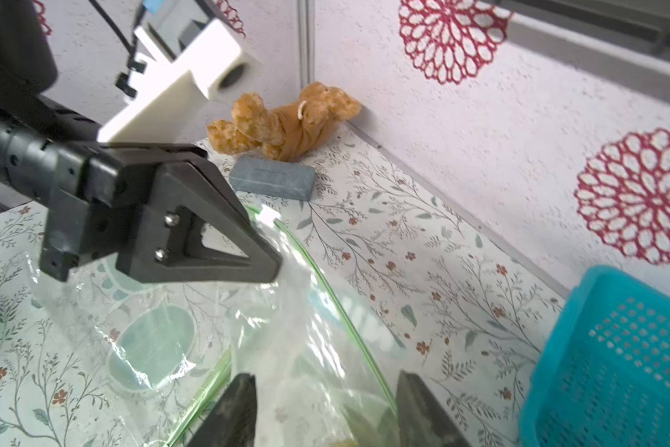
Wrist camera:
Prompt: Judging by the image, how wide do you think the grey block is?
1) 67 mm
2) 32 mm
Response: 1

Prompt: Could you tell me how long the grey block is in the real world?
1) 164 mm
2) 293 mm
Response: 1

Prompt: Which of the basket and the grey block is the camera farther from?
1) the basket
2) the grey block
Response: 2

